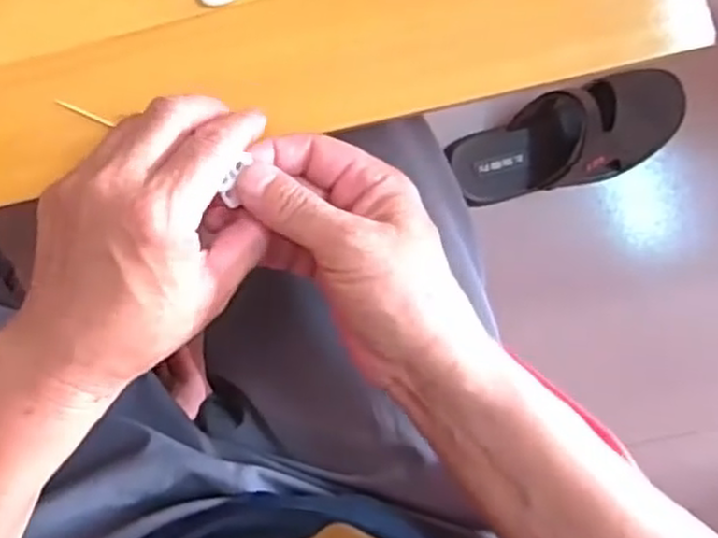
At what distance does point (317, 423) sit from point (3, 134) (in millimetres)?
251

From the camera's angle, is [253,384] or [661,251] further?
[661,251]

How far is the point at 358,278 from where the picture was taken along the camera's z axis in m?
0.312

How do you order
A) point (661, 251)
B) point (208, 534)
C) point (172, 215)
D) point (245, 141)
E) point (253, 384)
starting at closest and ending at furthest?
point (172, 215) < point (245, 141) < point (208, 534) < point (253, 384) < point (661, 251)

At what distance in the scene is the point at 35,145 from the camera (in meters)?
0.364

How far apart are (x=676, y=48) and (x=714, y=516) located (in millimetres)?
760

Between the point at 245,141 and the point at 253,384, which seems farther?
the point at 253,384

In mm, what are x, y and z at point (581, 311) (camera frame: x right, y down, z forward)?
(274, 49, 1038)

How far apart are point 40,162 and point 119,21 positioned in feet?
0.285

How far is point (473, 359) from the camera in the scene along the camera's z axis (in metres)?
0.325

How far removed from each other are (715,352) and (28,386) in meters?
0.868

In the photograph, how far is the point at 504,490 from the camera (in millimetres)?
341

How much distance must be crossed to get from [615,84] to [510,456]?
597 millimetres

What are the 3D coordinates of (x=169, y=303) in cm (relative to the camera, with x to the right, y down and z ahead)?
(-7.9, 1.4, 29.8)

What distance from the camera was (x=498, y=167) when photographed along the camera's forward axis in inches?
33.71

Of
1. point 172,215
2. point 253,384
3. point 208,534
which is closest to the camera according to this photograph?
point 172,215

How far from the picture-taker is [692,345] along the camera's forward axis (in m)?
0.988

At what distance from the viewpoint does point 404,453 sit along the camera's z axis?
445 millimetres

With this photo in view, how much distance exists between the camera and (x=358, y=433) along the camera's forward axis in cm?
45.3

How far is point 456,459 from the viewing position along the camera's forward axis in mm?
344

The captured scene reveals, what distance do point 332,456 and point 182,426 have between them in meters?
0.101

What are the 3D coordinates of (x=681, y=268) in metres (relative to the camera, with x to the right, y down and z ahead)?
(0.372, -0.007, 0.987)
